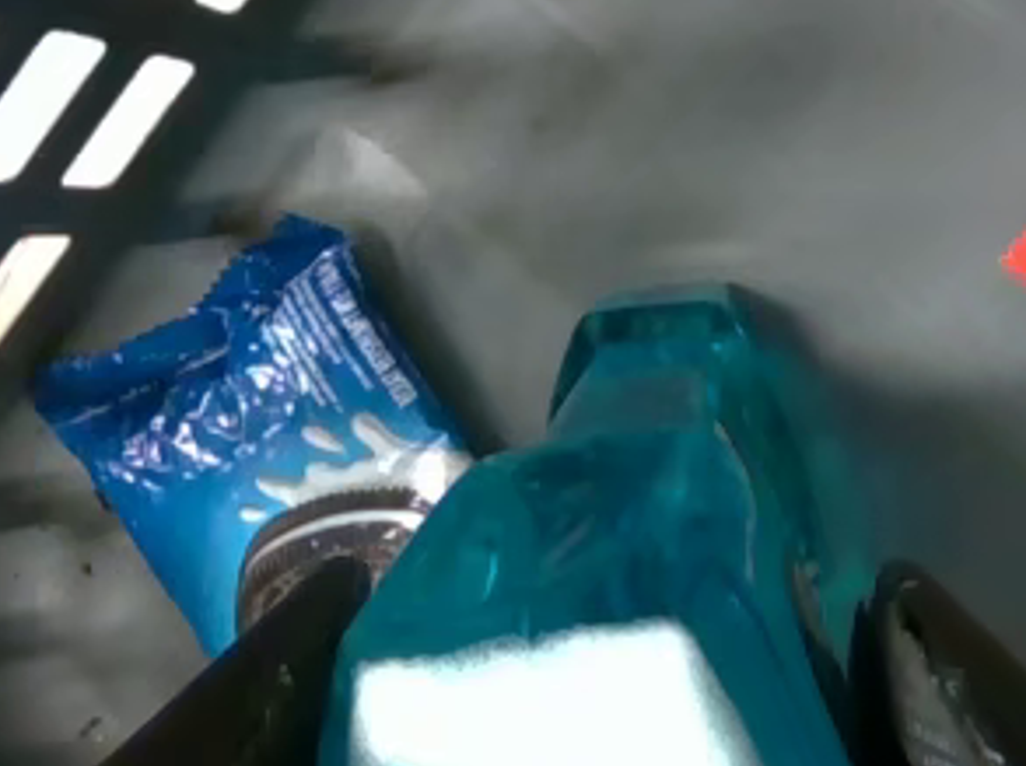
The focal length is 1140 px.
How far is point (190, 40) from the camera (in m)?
0.17
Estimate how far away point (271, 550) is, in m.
0.18
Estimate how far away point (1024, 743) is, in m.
0.06
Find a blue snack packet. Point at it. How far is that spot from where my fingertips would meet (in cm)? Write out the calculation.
Where the fingertips would meet: pixel (591, 628), depth ≈ 9.5 cm
Blue snack packet: pixel (257, 431), depth ≈ 18.3 cm
Forward = object depth − fingertip depth = 18.3 − 9.5 = 8.8 cm
Right of the fingertips ≈ -5.5 cm
Down from the fingertips ≈ 0.0 cm
Straight-line distance = √(forward² + right² + down²) = √(8.8² + (-5.5)² + 0.0²) = 10.4 cm
